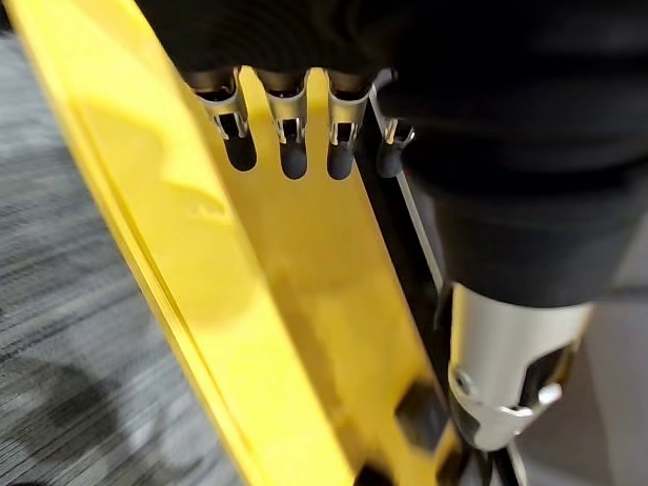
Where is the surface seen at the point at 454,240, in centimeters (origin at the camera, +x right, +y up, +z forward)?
(2.7, 0.0, 6.6)

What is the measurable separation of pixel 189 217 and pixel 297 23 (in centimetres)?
38.9

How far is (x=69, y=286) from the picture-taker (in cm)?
49.2

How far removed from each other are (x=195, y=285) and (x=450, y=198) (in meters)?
0.40

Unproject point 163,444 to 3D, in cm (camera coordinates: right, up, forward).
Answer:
(-26.7, -33.6, 53.2)

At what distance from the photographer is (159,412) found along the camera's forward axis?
0.54 metres

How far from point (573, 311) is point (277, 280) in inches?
16.41

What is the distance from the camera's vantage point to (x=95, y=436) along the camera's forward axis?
47.7cm

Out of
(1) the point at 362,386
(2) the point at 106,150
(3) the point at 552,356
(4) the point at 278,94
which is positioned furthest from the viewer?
(1) the point at 362,386

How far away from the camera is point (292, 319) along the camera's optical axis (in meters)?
0.47

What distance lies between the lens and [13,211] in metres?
0.46

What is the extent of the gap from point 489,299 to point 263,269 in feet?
1.32

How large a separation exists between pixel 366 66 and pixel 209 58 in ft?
0.13

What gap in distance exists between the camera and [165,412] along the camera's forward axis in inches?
21.39

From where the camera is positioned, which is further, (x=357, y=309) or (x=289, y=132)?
(x=357, y=309)

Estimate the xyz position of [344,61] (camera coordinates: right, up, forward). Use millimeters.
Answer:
(5, 40, 72)

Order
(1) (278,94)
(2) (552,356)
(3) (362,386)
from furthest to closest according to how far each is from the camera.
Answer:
(3) (362,386) > (1) (278,94) > (2) (552,356)

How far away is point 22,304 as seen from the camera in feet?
1.49

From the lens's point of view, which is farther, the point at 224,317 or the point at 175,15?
the point at 224,317

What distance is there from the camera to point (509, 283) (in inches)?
2.42

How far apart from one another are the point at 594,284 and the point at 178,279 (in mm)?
417

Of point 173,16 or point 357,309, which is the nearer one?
point 173,16

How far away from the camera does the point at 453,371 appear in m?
0.09
